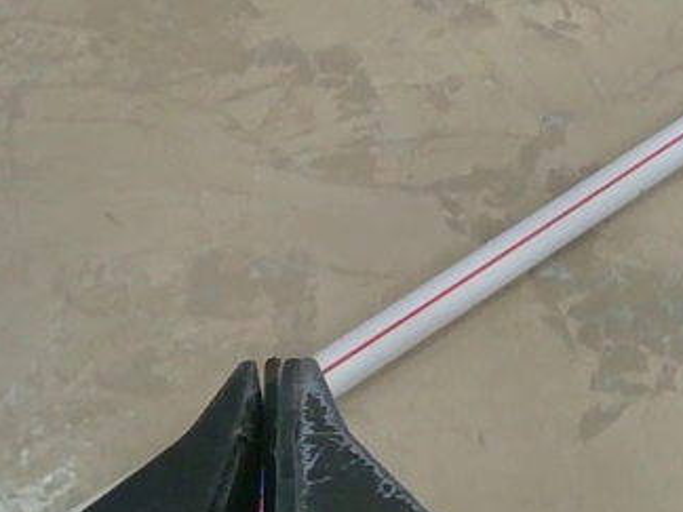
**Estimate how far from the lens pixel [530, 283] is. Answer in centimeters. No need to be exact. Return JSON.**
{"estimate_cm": 52}

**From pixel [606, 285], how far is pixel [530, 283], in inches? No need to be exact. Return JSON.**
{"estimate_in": 2}

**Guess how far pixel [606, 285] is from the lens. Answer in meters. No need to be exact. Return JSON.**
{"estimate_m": 0.52}

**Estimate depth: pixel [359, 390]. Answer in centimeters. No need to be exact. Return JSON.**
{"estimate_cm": 49}

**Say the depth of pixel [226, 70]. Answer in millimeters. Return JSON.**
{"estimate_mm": 561}

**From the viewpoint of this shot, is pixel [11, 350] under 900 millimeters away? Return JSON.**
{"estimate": true}

